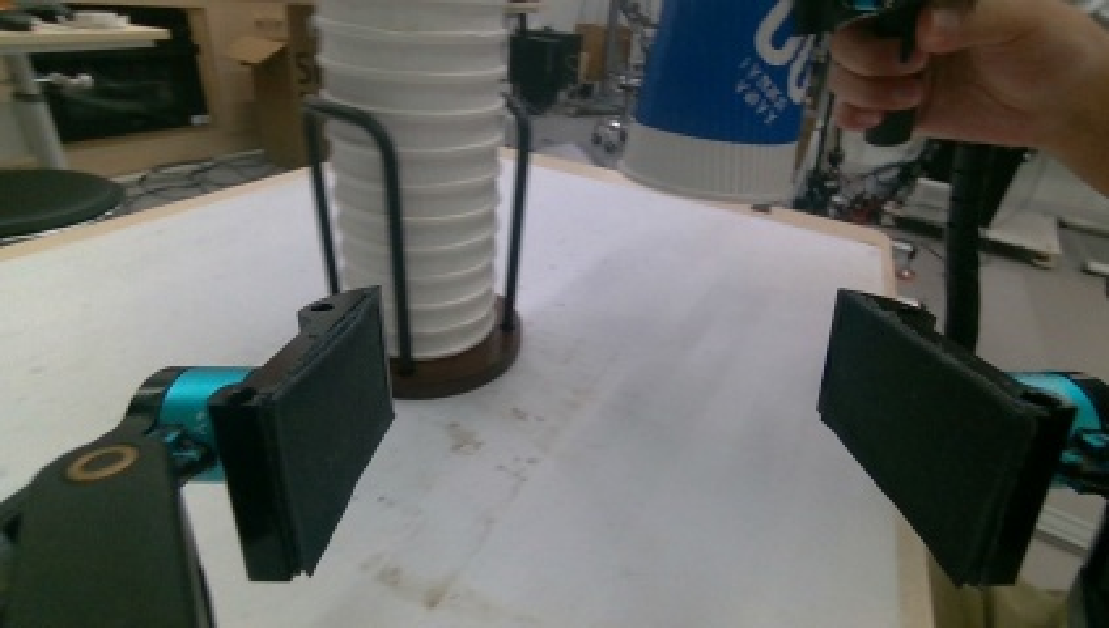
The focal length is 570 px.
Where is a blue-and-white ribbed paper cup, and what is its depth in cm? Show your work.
Position in the image: (710, 150)
Endpoints: (645, 84), (800, 107)
Span in the image = sqrt((800 - 645)^2 + (107 - 84)^2) = 157 px
Physical span: about 6.1 cm
Distance from the camera = focal length * physical span / span in the image = 570 * 6.1 / 157 = 22.1 cm
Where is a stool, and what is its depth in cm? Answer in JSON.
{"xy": [51, 200], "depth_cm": 95.2}
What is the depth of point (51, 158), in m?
1.51
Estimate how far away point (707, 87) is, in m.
0.21
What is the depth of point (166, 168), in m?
2.34
